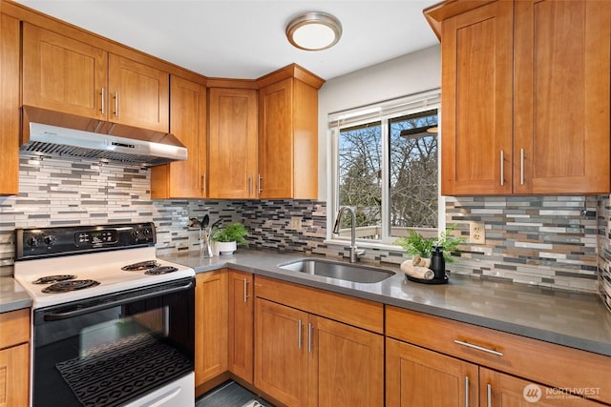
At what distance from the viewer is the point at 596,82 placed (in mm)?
1126

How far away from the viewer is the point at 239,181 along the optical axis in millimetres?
2404

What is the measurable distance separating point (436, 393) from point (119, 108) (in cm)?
230

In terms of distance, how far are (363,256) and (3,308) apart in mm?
1911

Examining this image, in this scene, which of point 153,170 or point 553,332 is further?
point 153,170

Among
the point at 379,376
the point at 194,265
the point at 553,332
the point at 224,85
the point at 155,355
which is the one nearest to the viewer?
the point at 553,332

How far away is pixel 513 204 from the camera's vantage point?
156 cm

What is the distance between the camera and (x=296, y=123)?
7.35 feet

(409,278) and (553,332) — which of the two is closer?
(553,332)

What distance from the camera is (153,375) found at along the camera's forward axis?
161 centimetres

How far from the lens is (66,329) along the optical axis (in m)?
1.34

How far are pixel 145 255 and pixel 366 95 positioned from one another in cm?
200

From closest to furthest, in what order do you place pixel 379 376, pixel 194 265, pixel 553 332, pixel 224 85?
1. pixel 553 332
2. pixel 379 376
3. pixel 194 265
4. pixel 224 85

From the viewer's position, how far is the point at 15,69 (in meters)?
1.51

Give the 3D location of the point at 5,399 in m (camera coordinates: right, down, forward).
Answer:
(-1.24, 0.81, 1.22)

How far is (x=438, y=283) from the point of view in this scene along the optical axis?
1528mm

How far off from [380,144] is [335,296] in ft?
3.98

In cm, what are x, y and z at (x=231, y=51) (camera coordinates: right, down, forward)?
(-49, -100, 194)

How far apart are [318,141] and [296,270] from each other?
1057 mm

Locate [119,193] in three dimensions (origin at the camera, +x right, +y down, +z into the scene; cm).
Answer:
(-134, -8, 213)

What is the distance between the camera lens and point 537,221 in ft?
4.91

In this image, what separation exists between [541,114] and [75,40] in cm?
242

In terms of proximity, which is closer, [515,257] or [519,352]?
[519,352]
